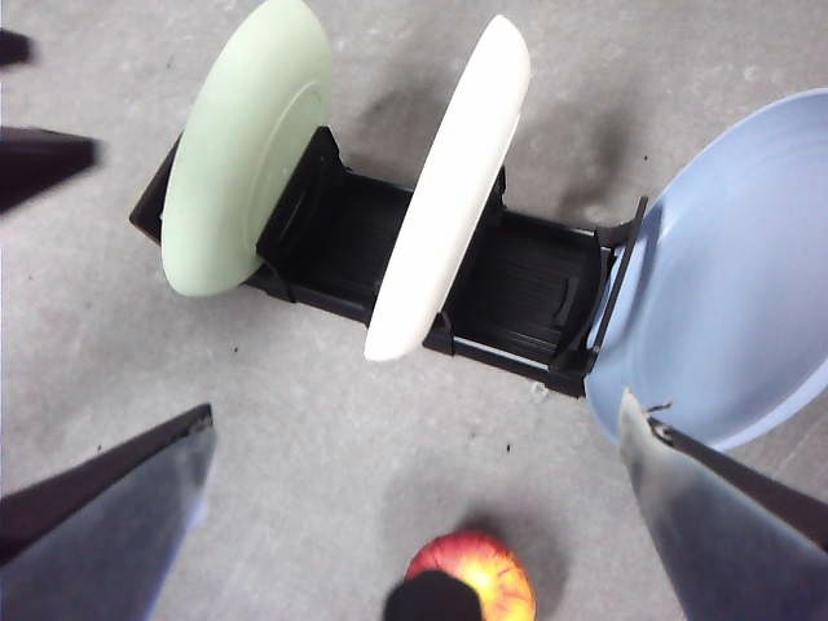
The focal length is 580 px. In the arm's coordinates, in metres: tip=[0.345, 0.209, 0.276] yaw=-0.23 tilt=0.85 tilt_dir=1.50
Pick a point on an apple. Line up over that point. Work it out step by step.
Apple: at (492, 571)
Going straight down, the gripper lands at: (492, 536)
Error right in the image ≈ 0.003 m
Error up in the image ≈ -0.022 m
Image right, in the arm's axes = (cos(yaw), sin(yaw)) = (cos(-0.23), sin(-0.23)) = (0.974, -0.228)
Image up, in the arm's axes = (-sin(yaw), cos(yaw)) = (0.228, 0.974)
Move = error right · image right + error up · image up = 0.003 · (0.974, -0.228) + (-0.022) · (0.228, 0.974) = (-0.002, -0.022) m
New position = tip + move = (0.345, 0.209) + (-0.002, -0.022) = (0.343, 0.187) m
Length of the move = √((-0.002)² + (-0.022)²) = 0.022 m
Already lined up (within 0.02 m)? 0.022 ≥ 0.02, so no
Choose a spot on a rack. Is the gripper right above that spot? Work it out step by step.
Rack: at (348, 245)
Going straight down, the gripper lands at: (492, 536)
Error right in the image ≈ -0.098 m
Error up in the image ≈ 0.207 m
Image right, in the arm's axes = (cos(yaw), sin(yaw)) = (cos(-0.23), sin(-0.23)) = (0.974, -0.228)
Image up, in the arm's axes = (-sin(yaw), cos(yaw)) = (0.228, 0.974)
Move = error right · image right + error up · image up = -0.098 · (0.974, -0.228) + 0.207 · (0.228, 0.974) = (-0.048, 0.224) m
New position = tip + move = (0.345, 0.209) + (-0.048, 0.224) = (0.297, 0.433) m
Length of the move = √((-0.048)² + 0.224²) = 0.229 m
Lined up (within 0.02 m)? 0.229 ≥ 0.02, so no
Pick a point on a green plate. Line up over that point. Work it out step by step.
Green plate: at (245, 142)
Going straight down, the gripper lands at: (492, 536)
Error right in the image ≈ -0.111 m
Error up in the image ≈ 0.180 m
Image right, in the arm's axes = (cos(yaw), sin(yaw)) = (cos(-0.23), sin(-0.23)) = (0.974, -0.228)
Image up, in the arm's axes = (-sin(yaw), cos(yaw)) = (0.228, 0.974)
Move = error right · image right + error up · image up = -0.111 · (0.974, -0.228) + 0.180 · (0.228, 0.974) = (-0.067, 0.201) m
New position = tip + move = (0.345, 0.209) + (-0.067, 0.201) = (0.278, 0.410) m
Length of the move = √((-0.067)² + 0.201²) = 0.212 m
Already lined up (within 0.02 m)? 0.212 ≥ 0.02, so no
